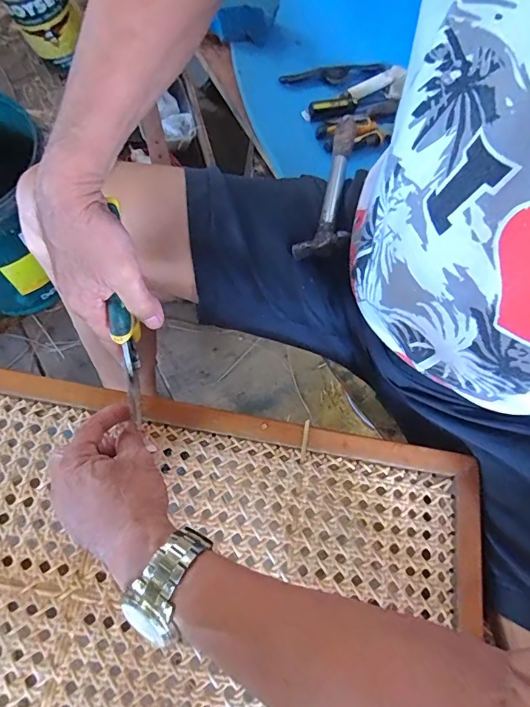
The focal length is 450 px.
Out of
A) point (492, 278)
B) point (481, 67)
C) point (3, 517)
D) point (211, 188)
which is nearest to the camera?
point (481, 67)

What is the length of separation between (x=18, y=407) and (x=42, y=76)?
123.1 centimetres

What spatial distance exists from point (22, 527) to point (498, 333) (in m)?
0.397

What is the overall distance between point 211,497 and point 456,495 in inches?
8.85

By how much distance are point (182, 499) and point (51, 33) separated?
1295 mm

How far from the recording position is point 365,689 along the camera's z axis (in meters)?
0.210

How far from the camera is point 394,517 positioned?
1.343 ft

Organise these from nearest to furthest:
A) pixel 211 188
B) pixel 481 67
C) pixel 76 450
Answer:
pixel 481 67, pixel 76 450, pixel 211 188

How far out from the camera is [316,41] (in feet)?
2.656

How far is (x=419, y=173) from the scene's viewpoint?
0.963 feet

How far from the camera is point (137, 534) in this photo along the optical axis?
11.49 inches

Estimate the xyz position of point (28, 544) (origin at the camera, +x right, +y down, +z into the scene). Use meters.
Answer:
(-0.198, 0.160, 0.380)

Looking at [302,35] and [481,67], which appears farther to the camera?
[302,35]

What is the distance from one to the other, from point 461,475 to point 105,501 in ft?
1.044

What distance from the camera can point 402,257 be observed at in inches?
12.53

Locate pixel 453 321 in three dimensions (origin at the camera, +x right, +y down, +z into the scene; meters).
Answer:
(0.128, -0.022, 0.307)

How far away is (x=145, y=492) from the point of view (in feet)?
1.062

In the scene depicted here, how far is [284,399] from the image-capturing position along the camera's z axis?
920mm

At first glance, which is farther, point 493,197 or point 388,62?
point 388,62

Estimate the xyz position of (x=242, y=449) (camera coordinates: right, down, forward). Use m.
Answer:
(-0.021, 0.089, 0.423)

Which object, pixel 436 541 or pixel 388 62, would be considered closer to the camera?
pixel 436 541

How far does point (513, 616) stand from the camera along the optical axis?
369mm

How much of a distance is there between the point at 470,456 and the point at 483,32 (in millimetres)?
351
